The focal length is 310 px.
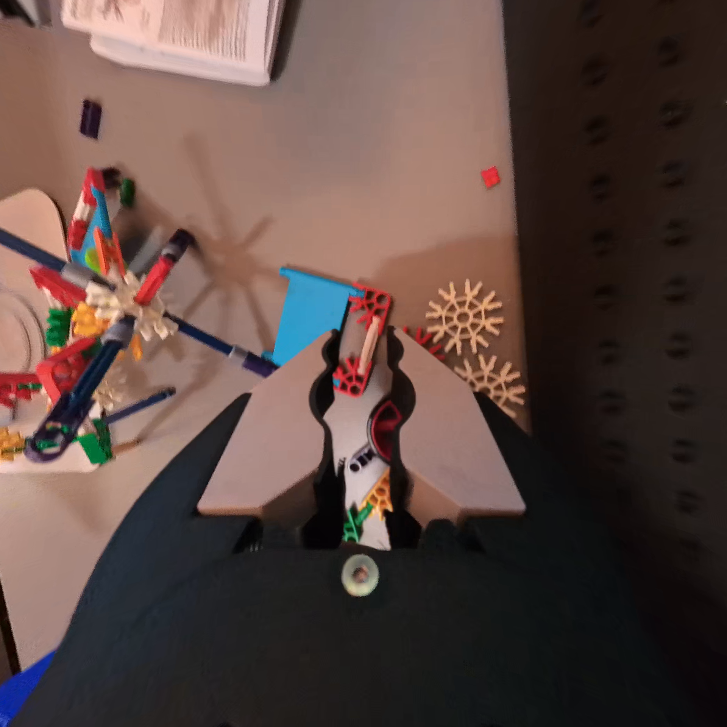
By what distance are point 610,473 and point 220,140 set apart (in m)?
0.276

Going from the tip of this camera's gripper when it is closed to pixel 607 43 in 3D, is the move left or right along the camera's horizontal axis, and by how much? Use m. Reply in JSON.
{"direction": "right", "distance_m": 0.094}

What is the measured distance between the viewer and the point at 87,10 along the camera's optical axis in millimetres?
184

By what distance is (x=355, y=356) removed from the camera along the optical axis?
18.1 centimetres

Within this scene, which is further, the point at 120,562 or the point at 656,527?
the point at 656,527

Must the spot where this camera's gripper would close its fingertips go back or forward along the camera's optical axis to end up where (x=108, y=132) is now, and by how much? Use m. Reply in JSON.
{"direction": "forward", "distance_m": 0.061}

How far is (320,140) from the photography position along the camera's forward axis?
172mm

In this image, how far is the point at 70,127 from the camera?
22.1cm

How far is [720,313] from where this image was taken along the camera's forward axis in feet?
0.382

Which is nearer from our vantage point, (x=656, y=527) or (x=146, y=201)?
(x=656, y=527)

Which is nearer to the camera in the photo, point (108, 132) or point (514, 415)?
point (514, 415)

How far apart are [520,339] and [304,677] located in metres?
0.155

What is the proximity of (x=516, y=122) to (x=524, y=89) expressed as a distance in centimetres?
1.2

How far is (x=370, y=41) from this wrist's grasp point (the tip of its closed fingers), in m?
0.153

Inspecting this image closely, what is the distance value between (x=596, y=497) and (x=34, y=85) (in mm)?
448

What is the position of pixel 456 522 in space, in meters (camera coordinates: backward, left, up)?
(-0.062, -0.019, -0.032)

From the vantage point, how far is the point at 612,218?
0.403 ft

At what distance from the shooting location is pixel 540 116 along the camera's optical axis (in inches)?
5.11

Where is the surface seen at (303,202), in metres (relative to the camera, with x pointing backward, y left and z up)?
(-0.179, 0.035, 0.094)

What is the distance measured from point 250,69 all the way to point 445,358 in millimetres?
190

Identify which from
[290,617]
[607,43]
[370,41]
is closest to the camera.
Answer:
[290,617]

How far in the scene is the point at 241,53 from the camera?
16.4cm

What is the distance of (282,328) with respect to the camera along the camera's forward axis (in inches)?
7.28

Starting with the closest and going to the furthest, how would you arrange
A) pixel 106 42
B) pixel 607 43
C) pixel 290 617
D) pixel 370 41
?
1. pixel 290 617
2. pixel 607 43
3. pixel 370 41
4. pixel 106 42

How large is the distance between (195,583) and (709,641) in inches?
8.13

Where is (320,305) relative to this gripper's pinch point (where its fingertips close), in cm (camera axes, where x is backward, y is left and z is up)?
(-2.5, 2.5, 1.8)

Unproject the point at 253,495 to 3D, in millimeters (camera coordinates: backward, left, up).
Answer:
(-65, 23, -28)
